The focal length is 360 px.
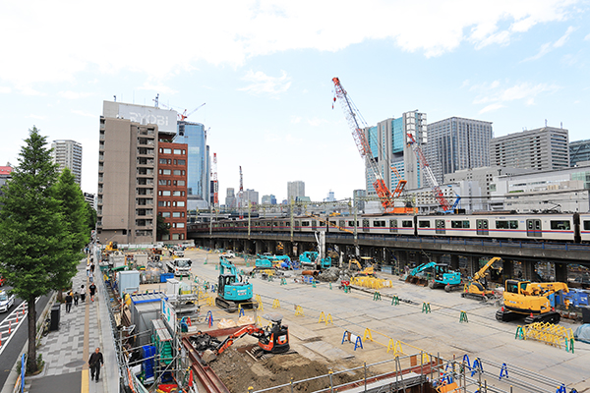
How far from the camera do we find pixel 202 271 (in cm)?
5050

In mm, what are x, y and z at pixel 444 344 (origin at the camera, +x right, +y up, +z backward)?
(8062, -7956, -19484)

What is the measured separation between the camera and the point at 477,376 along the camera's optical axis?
50.4 feet

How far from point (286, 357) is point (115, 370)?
23.9 ft

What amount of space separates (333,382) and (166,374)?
22.5ft

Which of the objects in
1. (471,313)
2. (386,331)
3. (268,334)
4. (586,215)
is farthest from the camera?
(586,215)

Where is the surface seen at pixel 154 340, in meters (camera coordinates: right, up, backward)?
(-6.10, -6.27, -15.78)

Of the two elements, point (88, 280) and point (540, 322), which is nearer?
point (540, 322)

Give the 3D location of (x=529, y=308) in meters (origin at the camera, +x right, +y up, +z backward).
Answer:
(14.71, -7.00, -22.73)

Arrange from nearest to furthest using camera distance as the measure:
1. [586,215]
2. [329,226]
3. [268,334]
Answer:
[268,334] → [586,215] → [329,226]

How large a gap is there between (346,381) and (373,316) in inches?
462

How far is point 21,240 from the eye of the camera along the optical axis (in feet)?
50.1

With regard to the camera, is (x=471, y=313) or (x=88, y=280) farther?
(x=88, y=280)

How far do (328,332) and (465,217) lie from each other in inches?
1175

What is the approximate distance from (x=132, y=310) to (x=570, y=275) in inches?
2357

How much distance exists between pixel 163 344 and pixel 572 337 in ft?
66.4

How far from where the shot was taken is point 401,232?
52594 millimetres

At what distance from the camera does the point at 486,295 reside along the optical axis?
3100 centimetres

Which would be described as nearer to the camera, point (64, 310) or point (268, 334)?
point (268, 334)

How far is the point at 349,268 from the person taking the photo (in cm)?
4666

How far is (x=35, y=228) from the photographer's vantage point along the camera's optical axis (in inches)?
624

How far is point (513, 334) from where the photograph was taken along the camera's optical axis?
840 inches

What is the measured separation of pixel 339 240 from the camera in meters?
60.8
